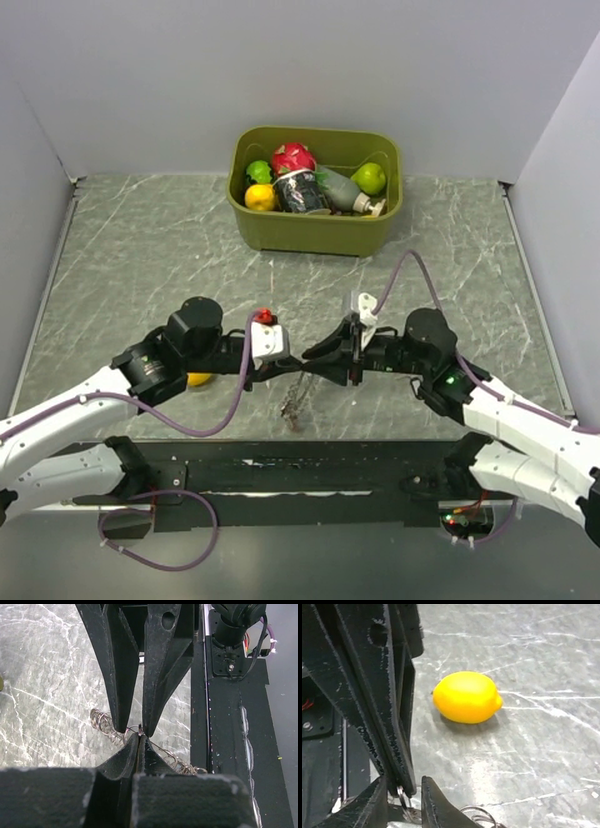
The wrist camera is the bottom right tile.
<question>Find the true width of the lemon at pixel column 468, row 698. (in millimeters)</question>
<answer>80 mm</answer>
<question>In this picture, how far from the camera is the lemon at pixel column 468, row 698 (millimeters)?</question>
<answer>377 mm</answer>
